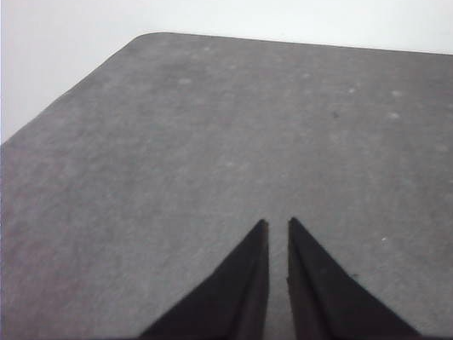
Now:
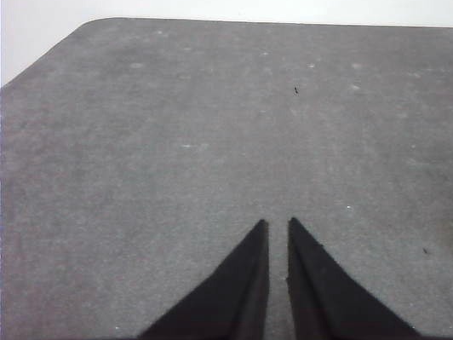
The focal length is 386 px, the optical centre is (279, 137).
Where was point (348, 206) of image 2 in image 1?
[384, 238]
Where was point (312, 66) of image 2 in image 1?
[352, 90]
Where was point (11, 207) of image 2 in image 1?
[68, 211]
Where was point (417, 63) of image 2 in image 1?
out of view
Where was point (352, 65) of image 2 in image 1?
[393, 92]
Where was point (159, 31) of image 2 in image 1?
[206, 48]
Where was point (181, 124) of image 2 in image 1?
[225, 142]
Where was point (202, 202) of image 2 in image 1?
[242, 221]
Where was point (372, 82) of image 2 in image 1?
[412, 111]
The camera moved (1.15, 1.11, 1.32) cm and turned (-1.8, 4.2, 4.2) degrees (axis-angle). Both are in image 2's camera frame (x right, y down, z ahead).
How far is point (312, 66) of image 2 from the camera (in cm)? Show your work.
In image 1: (352, 90)
Lens distortion: small
Corrected for the turn = (352, 90) rotated by (1.8, -4.2, -4.2) degrees = (319, 74)
Parallax in y = 74 - 66 = 8 px, too small to triangulate
Estimated depth ≈ 54.4 cm
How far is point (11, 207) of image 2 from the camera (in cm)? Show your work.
In image 1: (68, 211)
Lens distortion: small
Corrected for the turn = (68, 211) rotated by (1.8, -4.2, -4.2) degrees = (37, 218)
Parallax in x = 37 - 11 = 26 px
Pixels from centre = 37 - 279 = -242 px
Depth = (focal length × move right - pixels from centre × move ahead) / parallax = (386 × 1.15 - (-242) × 1.32) / 26 = (443.9 - (-319.44)) / 26 = 763.34 / 26 = 29.4 cm
